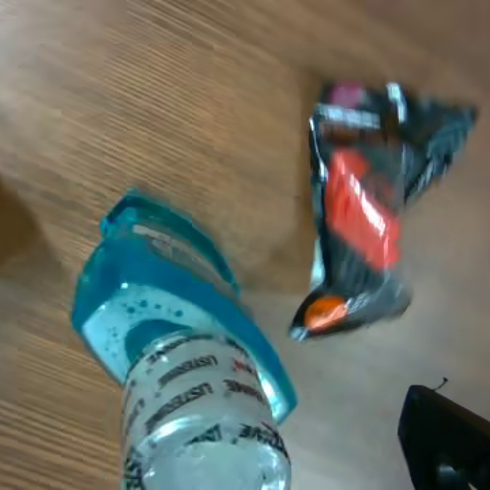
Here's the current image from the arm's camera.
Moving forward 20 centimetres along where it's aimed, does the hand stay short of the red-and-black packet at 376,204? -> No.
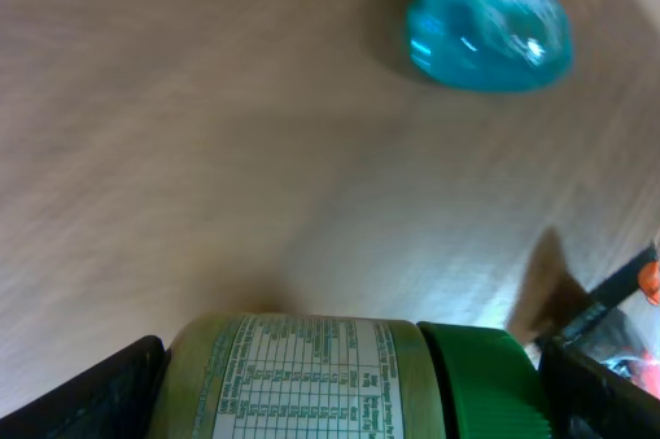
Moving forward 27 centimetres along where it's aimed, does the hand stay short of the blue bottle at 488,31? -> No.
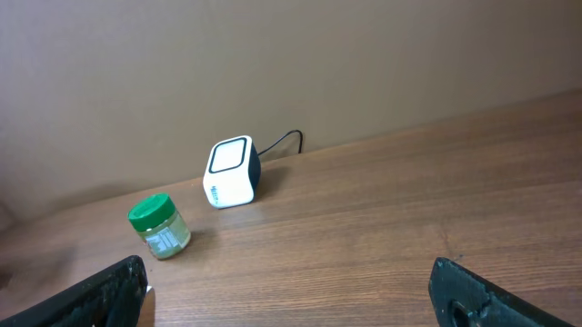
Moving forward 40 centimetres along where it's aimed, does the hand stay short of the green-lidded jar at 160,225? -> No.
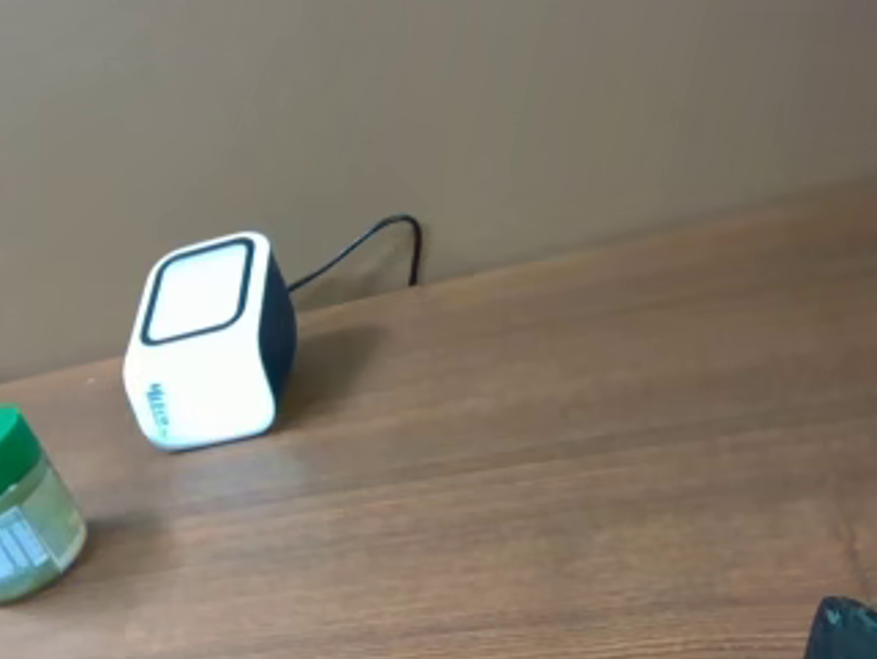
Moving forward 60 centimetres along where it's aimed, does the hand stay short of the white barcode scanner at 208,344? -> No.
